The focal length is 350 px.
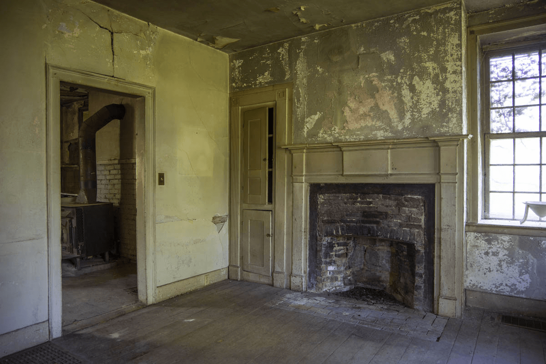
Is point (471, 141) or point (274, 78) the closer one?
point (471, 141)

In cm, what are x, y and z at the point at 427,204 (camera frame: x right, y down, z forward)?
(162, 23, 371)

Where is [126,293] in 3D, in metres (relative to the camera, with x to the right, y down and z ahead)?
(-1.78, 1.36, 4.32)

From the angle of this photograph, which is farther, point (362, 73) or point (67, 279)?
point (67, 279)

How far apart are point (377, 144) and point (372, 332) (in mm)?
1924

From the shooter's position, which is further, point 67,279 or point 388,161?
point 67,279

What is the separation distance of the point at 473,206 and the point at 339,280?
1.75 metres

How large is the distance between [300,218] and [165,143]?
1.87 meters

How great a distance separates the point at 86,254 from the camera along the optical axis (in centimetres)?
536

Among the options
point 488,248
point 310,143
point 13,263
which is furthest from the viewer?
point 310,143

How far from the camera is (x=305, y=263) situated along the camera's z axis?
4.41 m

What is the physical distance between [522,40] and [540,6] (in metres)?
0.37

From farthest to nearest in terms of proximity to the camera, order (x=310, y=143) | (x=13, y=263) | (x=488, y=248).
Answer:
(x=310, y=143) > (x=488, y=248) > (x=13, y=263)

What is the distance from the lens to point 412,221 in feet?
12.4

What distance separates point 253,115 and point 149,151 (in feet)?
5.02

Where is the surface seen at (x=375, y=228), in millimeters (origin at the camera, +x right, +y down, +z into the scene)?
(1166, 525, 4020)

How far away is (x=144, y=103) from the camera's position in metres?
4.01

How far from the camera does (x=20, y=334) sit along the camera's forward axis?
9.65 feet

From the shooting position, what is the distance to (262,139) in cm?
477

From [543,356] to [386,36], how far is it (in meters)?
3.28

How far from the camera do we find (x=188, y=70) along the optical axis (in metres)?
4.44

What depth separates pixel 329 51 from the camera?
424 cm

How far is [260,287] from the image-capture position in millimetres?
4602
